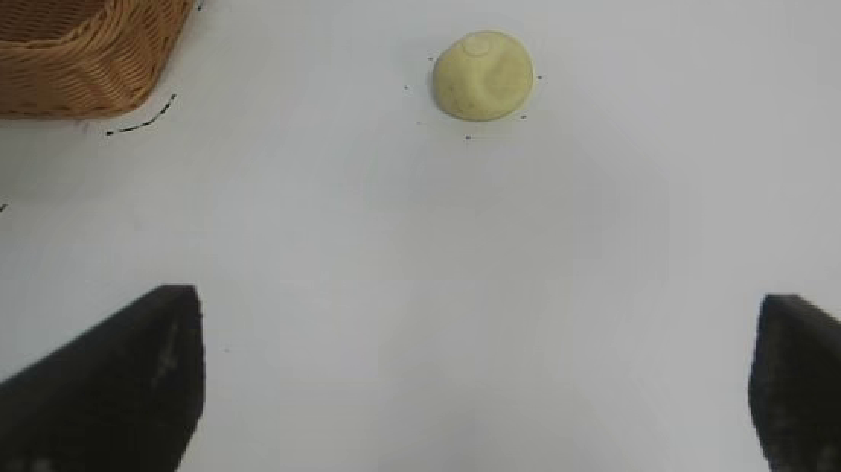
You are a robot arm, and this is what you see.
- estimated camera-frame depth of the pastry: 48.1cm
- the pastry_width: 6.7cm
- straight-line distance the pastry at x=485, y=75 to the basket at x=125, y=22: 21.4cm
